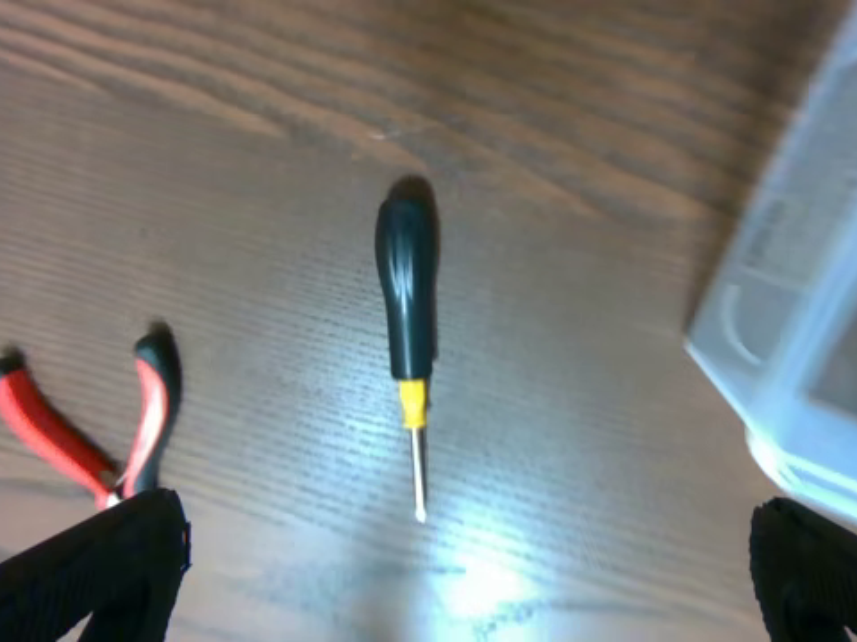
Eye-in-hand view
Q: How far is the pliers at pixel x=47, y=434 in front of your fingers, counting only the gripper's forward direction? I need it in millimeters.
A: 142 mm
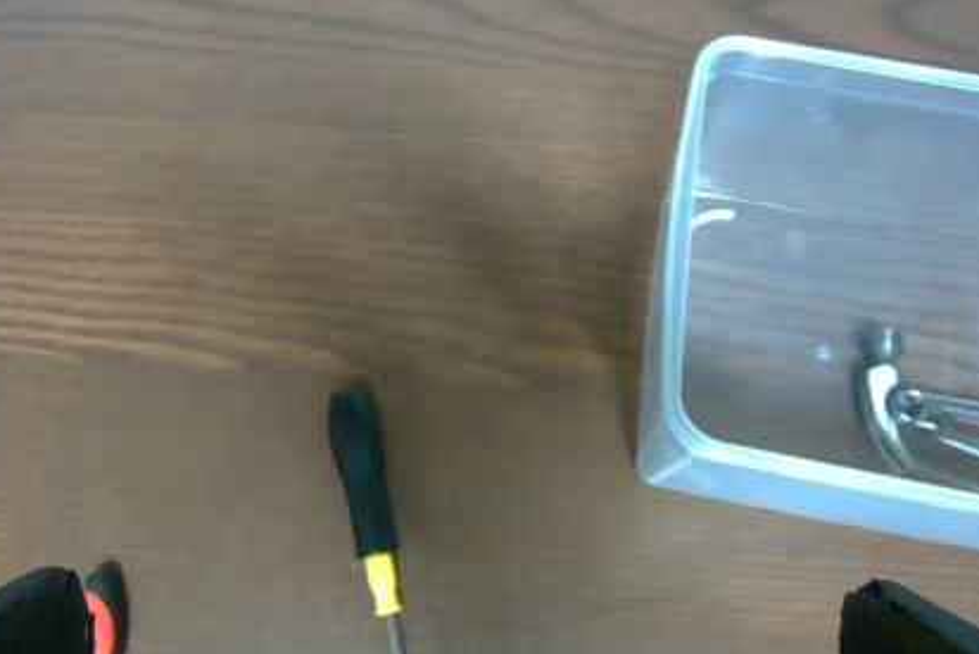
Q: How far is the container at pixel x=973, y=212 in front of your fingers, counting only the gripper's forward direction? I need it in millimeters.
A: 323 mm
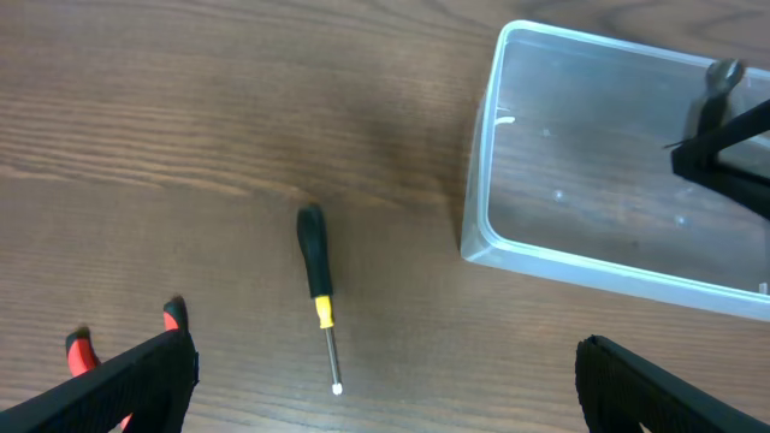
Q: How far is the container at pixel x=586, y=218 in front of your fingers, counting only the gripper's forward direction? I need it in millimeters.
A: 249 mm
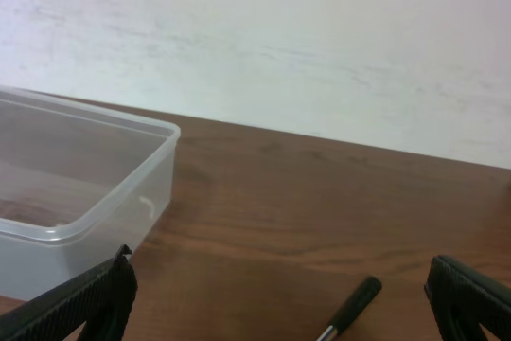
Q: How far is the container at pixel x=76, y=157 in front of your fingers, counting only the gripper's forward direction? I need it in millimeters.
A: 278 mm
